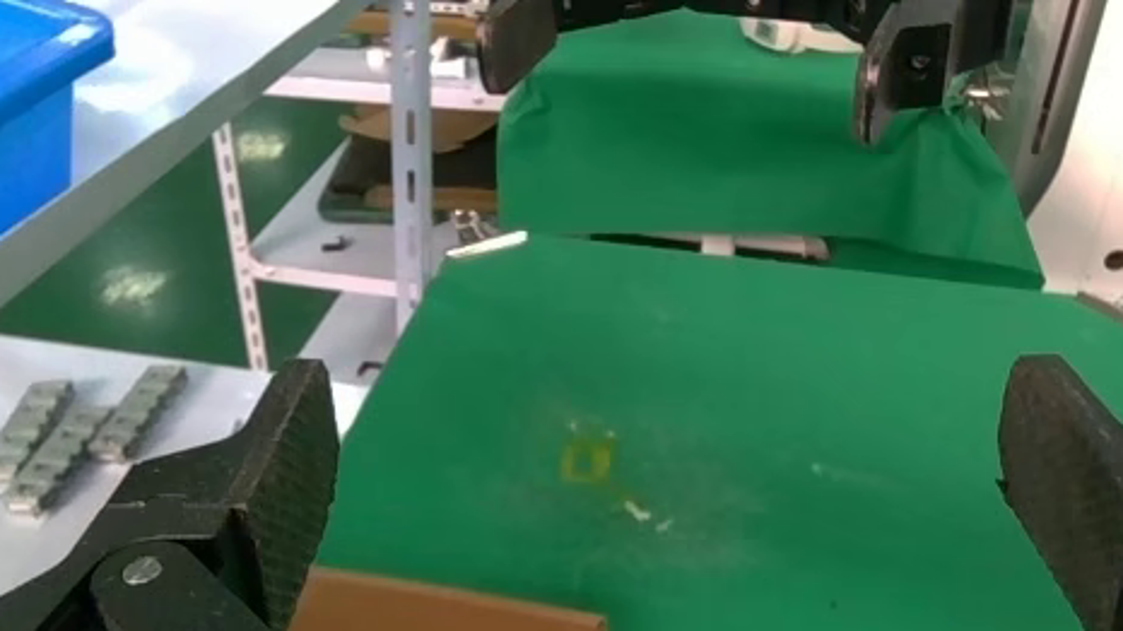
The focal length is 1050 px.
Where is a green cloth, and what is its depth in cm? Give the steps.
Position in the image: (678, 128)
Edges: (505, 109), (1000, 166)
Apparent size = √((1000 - 505)² + (166 - 109)²) = 498 px
True size ≈ 63.4 cm
Depth = focal length × true size / apparent size = 1050 × 63.4 / 498 = 133.7 cm
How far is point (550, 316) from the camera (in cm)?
81.7
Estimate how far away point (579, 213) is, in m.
1.44
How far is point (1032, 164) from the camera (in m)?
1.86
